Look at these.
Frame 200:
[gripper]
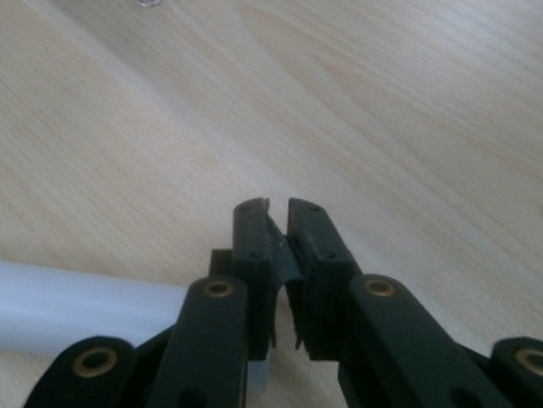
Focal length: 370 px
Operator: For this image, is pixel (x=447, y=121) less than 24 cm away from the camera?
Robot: yes
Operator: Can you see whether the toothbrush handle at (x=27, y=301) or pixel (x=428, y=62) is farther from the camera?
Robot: pixel (x=428, y=62)
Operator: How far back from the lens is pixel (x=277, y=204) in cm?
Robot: 13.5 cm
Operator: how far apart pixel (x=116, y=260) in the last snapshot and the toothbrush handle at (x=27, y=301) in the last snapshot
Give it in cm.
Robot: 3.0 cm
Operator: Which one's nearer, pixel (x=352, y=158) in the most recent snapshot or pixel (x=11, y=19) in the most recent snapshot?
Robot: pixel (x=352, y=158) in the most recent snapshot
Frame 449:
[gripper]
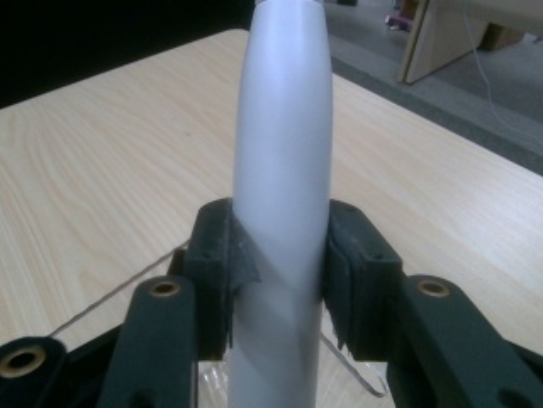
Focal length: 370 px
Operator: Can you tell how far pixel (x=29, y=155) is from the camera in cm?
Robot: 35.0 cm
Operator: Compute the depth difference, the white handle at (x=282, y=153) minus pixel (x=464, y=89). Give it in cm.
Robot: -146.8 cm
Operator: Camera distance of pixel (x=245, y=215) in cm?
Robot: 8.8 cm
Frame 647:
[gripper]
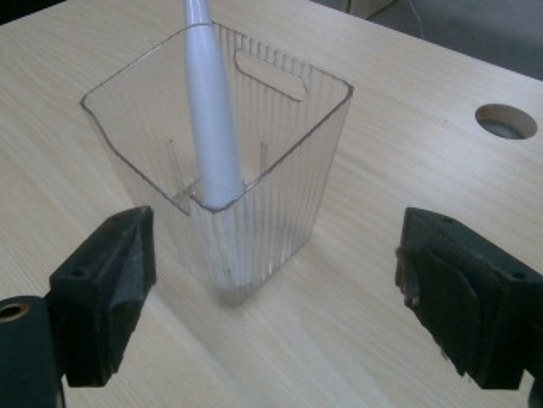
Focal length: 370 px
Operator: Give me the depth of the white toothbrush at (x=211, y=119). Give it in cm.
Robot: 19.8 cm
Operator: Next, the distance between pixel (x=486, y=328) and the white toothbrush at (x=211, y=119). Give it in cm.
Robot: 16.1 cm
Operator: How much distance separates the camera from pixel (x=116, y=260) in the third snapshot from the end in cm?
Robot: 12.7 cm
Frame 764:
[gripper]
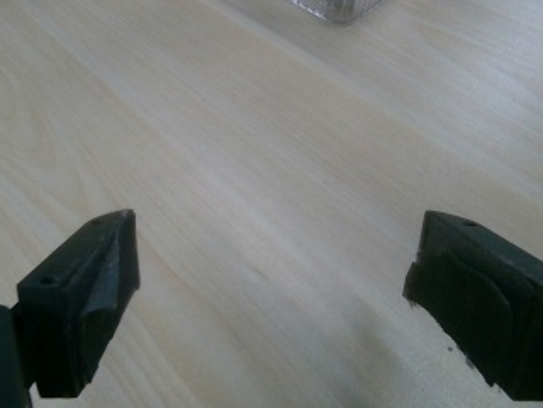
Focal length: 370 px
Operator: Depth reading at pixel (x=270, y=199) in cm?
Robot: 15.3 cm
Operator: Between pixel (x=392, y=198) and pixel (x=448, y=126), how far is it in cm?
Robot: 4.8 cm
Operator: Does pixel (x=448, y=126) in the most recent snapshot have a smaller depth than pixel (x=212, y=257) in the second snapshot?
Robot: no
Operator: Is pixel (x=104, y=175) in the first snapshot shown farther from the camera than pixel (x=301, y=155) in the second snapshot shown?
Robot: yes
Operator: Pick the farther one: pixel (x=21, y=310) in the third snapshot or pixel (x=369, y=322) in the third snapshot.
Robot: pixel (x=369, y=322) in the third snapshot
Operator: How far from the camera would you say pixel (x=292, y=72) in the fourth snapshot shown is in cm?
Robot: 19.0 cm
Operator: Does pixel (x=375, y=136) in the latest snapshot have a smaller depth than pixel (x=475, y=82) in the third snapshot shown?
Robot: yes
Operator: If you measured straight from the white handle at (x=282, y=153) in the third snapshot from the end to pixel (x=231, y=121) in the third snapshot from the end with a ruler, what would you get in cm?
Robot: 31.9 cm
